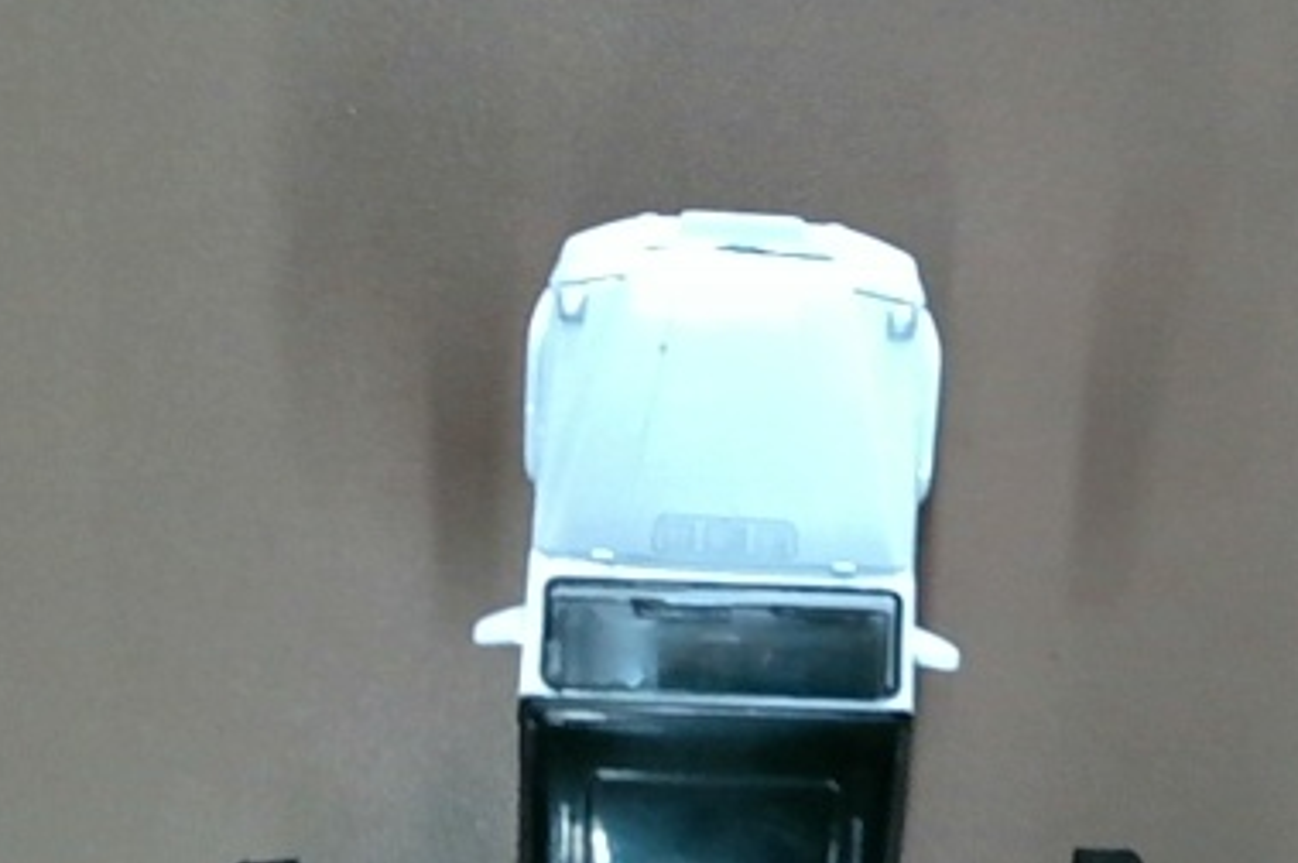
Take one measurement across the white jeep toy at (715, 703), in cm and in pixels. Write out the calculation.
True size ~ 4.3 cm
Endpoints: (518, 703), (912, 703)
Size in pixels = 912 - 518 = 394 px
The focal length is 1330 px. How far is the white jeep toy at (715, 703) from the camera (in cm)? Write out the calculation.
Depth = focal length * true size / size in pixels = 1330 * 4.3 / 394 = 14.5 cm
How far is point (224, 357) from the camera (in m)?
0.18
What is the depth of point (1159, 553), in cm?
19.1
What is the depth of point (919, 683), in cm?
19.4
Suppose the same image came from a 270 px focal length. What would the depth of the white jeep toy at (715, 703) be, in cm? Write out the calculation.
Depth = focal length * true size / size in pixels = 270 * 4.3 / 394 = 2.9 cm
